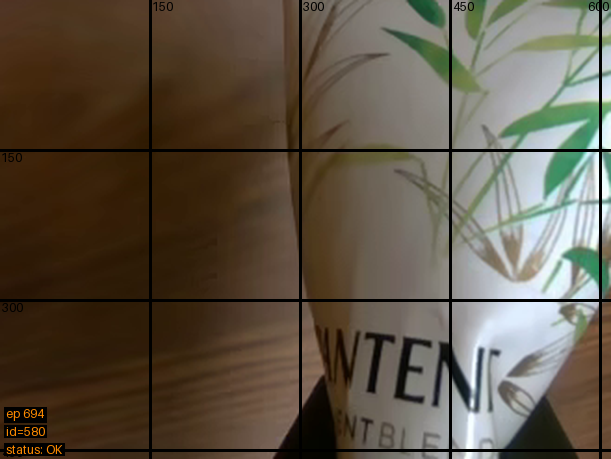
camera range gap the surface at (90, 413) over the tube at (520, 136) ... 23.7 cm
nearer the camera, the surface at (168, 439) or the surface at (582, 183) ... the surface at (582, 183)
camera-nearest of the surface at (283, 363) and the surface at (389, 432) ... the surface at (389, 432)
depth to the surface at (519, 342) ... 6.1 cm
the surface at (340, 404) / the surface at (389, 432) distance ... 0.7 cm
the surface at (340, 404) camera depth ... 6.7 cm
